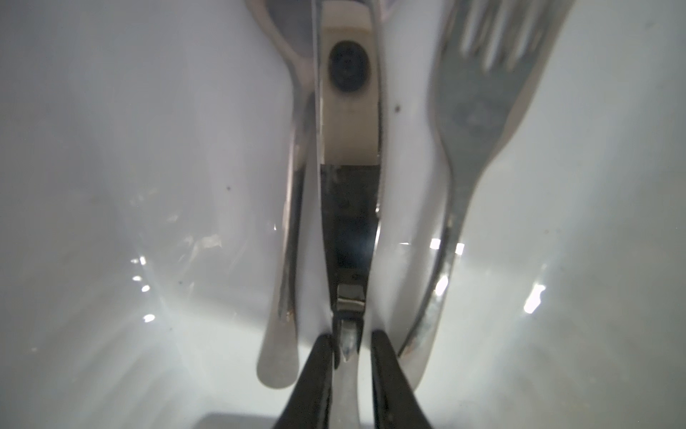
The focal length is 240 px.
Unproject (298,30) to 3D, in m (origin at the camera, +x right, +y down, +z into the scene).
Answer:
(-0.010, -0.034, 0.049)

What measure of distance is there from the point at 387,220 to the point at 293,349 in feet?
0.209

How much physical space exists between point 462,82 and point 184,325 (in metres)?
0.116

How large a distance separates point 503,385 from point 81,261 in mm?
161

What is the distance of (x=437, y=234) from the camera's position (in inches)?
2.87

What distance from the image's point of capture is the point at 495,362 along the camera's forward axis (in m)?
0.102

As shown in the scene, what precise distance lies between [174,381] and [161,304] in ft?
0.134

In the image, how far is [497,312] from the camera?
0.089m

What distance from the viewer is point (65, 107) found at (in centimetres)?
5.5

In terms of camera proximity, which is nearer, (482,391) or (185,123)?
(185,123)

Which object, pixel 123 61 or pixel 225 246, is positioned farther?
pixel 225 246

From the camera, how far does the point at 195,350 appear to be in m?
0.098

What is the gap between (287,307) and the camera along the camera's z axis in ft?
0.281

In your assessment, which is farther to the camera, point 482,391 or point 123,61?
point 482,391

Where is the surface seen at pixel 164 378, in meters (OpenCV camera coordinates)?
(-0.074, 0.064, 0.097)

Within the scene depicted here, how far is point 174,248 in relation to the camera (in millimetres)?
74

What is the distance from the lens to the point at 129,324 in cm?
8.1
